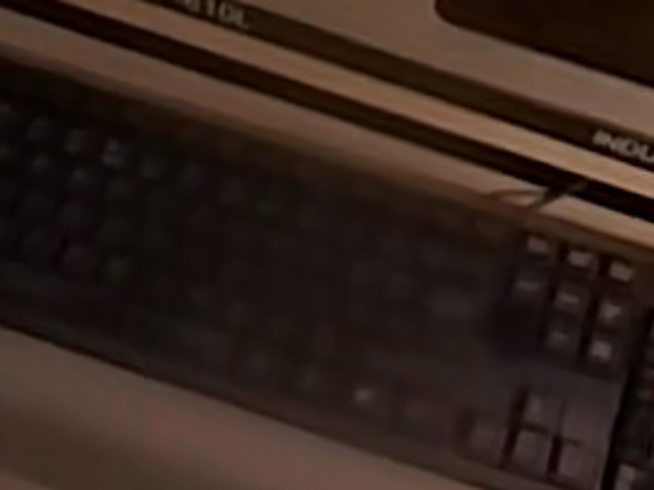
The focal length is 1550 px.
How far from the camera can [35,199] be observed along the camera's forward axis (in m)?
0.692

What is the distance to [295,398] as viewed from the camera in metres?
0.661

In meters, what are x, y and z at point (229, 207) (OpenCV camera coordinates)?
(-0.045, -0.017, 0.703)

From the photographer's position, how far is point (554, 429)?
658 millimetres

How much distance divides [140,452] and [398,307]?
128 millimetres

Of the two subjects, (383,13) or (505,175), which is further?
(505,175)

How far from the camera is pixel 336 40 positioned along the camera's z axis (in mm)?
682

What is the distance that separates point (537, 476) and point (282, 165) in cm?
18.3

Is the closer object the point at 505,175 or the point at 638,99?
the point at 638,99

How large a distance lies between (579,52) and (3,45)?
276mm

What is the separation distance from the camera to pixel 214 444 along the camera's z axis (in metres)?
0.659

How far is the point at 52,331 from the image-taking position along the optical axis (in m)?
0.663

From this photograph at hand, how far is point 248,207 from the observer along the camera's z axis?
0.703 m

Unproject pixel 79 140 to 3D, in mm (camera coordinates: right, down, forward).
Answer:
(-114, -48, 710)

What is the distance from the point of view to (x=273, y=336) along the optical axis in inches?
26.40

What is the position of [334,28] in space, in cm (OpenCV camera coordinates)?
(0.3, -9.4, 67.2)

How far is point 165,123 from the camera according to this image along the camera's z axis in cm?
71.9

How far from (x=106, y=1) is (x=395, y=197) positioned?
165mm

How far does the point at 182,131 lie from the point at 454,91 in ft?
0.421

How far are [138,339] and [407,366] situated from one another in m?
0.117
